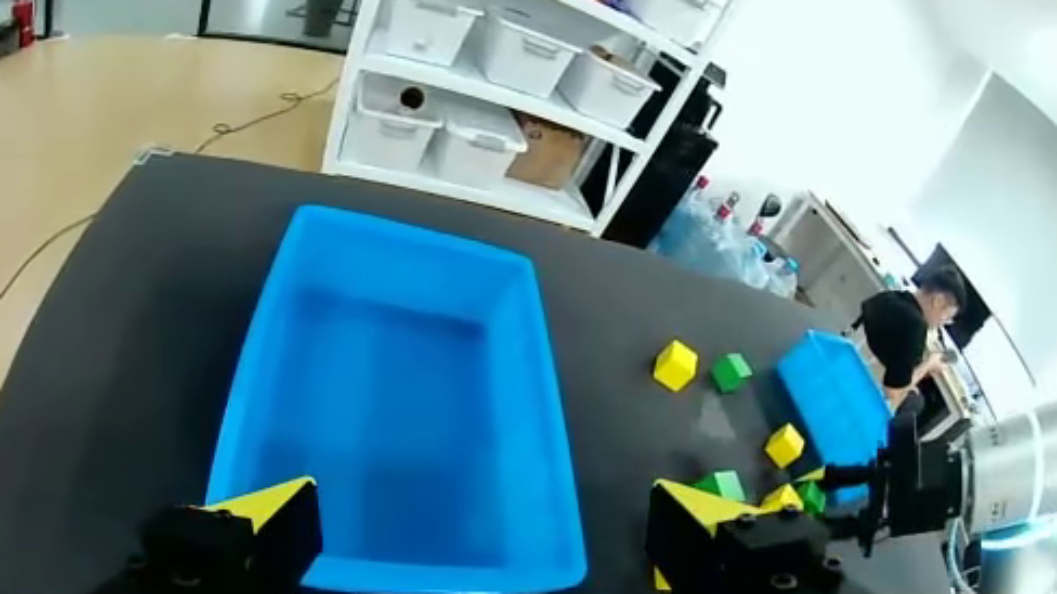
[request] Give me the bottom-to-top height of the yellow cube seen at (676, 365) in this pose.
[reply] About 1.2 inches.
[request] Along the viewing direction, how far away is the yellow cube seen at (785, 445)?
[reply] About 15.3 inches.
